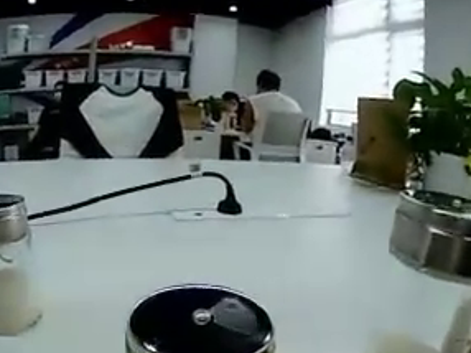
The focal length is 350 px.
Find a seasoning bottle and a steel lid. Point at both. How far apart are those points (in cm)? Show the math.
Seasoning bottle: pixel (447, 238), depth ≈ 10.3 cm
Steel lid: pixel (195, 334), depth ≈ 8.9 cm
Difference in the image plane ≈ 9.1 cm
Depth difference = 10.3 − 8.9 = 1.4 cm
Distance = √(difference in the image plane² + depth difference²) = √(9.1² + 1.4²) = 9.2 cm
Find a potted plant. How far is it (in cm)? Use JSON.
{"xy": [458, 126], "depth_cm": 68.0}
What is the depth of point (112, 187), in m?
0.64
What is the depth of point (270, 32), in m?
5.07
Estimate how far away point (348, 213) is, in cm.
56.1
